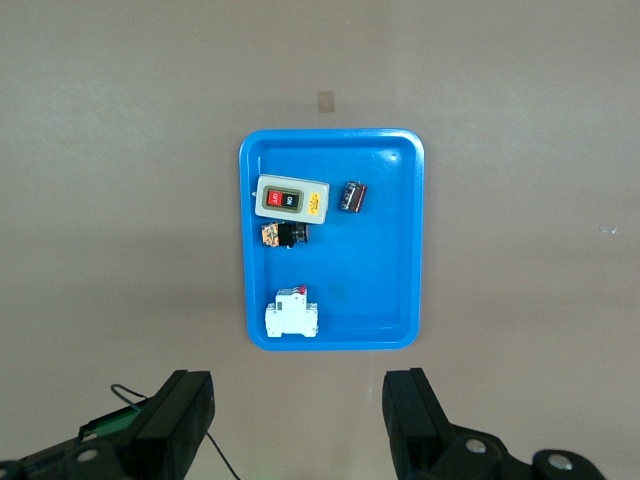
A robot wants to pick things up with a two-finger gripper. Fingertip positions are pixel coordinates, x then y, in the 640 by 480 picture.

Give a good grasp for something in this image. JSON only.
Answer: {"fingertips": [[337, 191], [369, 201]]}

